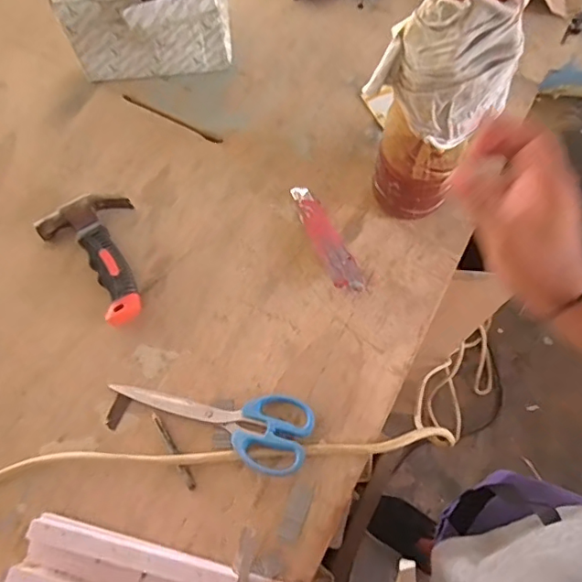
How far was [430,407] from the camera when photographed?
4.250 feet

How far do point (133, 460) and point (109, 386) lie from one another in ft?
0.263

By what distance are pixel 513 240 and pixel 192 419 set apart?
34.8 centimetres

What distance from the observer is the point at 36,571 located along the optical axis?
0.466 m

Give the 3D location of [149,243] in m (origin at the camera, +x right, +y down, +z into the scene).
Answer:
(-0.163, -0.055, 0.607)

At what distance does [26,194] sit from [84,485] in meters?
0.344

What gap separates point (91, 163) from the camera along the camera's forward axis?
0.652m

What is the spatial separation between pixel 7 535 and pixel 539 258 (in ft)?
1.686

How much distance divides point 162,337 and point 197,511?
176 mm

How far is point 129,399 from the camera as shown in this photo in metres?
0.545

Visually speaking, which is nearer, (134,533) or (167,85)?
(134,533)

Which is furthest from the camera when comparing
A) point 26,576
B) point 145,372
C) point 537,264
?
point 145,372

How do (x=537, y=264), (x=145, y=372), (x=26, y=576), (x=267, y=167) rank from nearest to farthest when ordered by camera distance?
(x=537, y=264) → (x=26, y=576) → (x=145, y=372) → (x=267, y=167)

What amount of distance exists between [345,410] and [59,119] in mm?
511

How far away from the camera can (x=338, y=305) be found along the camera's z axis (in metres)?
0.574

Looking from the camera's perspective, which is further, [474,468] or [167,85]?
[474,468]

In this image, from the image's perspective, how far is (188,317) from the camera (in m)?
0.574

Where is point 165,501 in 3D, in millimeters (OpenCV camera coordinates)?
(-118, 198, 510)

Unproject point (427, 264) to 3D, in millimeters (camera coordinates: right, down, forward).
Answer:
(152, -30, 585)

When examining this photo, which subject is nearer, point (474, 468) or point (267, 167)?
point (267, 167)

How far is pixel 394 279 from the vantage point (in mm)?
582

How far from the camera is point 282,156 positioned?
25.12 inches

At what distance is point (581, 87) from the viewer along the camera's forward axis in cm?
151.4
